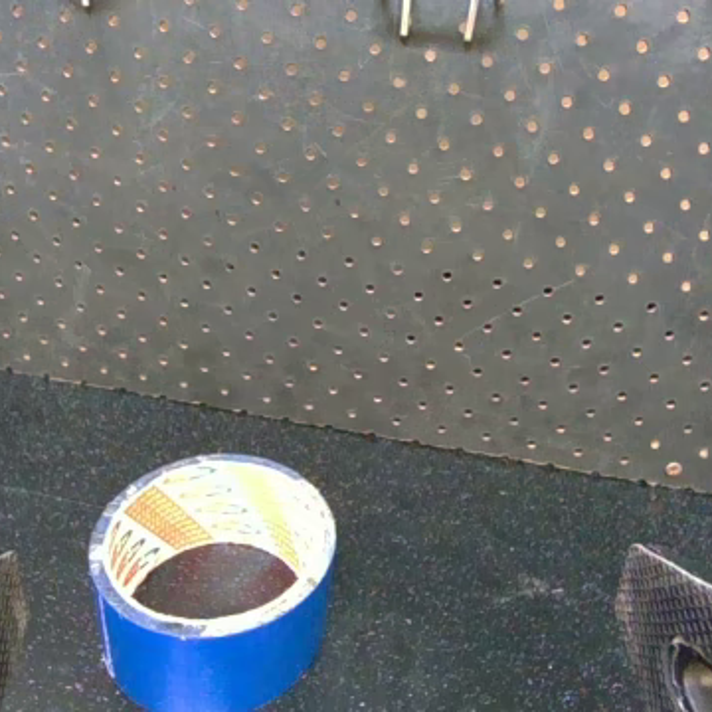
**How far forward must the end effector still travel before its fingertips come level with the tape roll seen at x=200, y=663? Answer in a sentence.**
The approach depth from the fingertips to the tape roll is about 2.5 in.

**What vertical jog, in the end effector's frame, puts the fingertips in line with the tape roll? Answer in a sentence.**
Measured in the wrist cam image, the tape roll's vertical distance from the end effector's aim line is 4.4 in down.

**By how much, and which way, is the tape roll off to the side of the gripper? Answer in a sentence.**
In the left-right direction, the tape roll is displaced from the claw by 1.6 in left.

